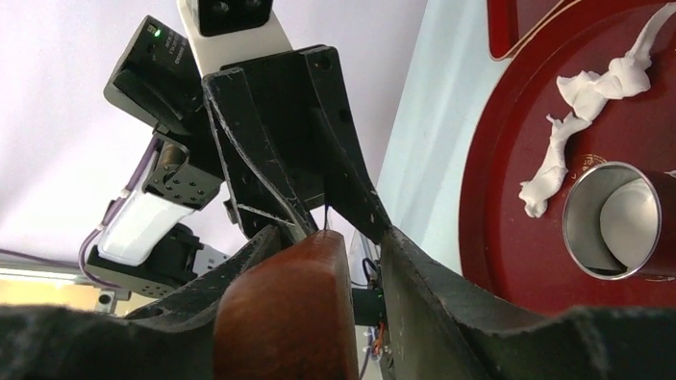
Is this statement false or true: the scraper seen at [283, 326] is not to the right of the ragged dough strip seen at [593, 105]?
True
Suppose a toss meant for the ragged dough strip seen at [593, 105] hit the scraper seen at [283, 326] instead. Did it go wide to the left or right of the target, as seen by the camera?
Left
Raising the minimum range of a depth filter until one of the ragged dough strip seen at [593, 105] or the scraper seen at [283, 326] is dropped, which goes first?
The scraper
